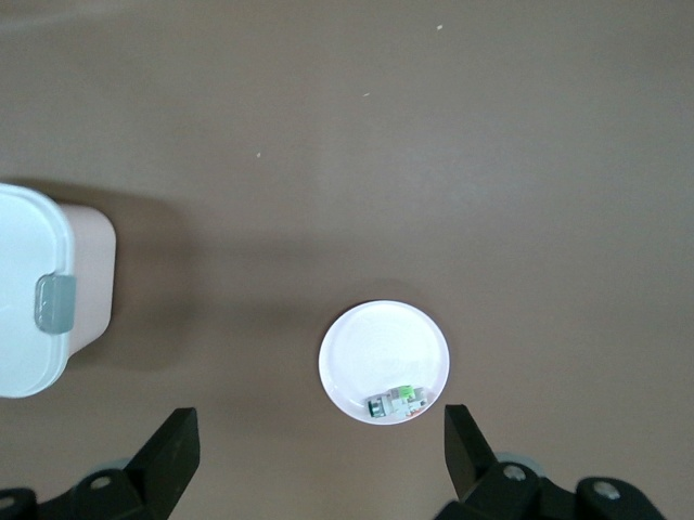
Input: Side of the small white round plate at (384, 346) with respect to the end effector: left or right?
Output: right
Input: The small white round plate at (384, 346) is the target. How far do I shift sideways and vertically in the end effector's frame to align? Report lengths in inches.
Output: right: 2.6 / down: 4.4
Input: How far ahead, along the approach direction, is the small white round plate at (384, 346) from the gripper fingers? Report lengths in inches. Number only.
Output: 16.9
